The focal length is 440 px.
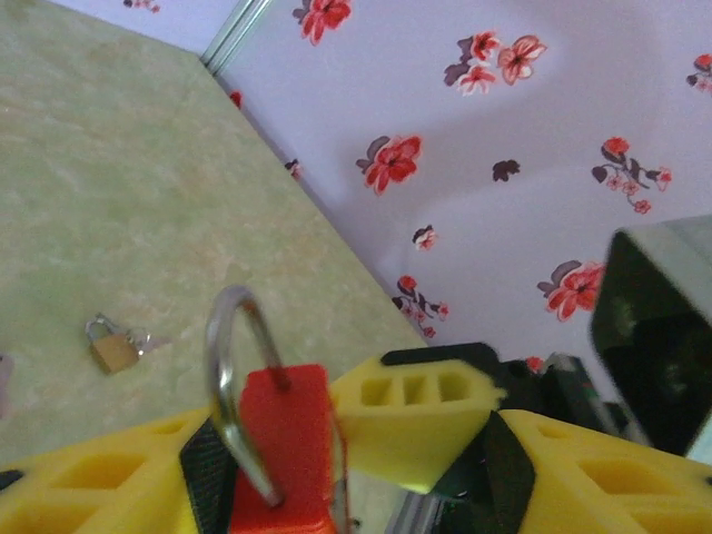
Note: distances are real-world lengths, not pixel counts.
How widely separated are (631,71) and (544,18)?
142 millimetres

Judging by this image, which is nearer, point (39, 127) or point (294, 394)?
point (294, 394)

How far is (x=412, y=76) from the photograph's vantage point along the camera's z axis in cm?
69.7

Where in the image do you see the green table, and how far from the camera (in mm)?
(99,166), 419 mm

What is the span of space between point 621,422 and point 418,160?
63.1cm

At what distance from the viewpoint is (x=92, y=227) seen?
1.207ft

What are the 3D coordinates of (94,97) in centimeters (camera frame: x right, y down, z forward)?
(-29.1, -18.8, 48.0)

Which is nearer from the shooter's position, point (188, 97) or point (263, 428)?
point (263, 428)

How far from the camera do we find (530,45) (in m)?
0.632

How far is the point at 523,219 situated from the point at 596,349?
1.961ft

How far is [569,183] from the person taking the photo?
64.9cm

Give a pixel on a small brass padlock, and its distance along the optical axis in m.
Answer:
(111,347), 0.304 m

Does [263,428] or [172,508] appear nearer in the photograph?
[172,508]

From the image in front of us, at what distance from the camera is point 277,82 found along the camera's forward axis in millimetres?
779

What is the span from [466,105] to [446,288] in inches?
11.67

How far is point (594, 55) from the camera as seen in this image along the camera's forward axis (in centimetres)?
60.7

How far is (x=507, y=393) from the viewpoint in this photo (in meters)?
0.131

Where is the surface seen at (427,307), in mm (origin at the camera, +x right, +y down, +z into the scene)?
(124, 71, 760)

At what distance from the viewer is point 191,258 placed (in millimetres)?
433
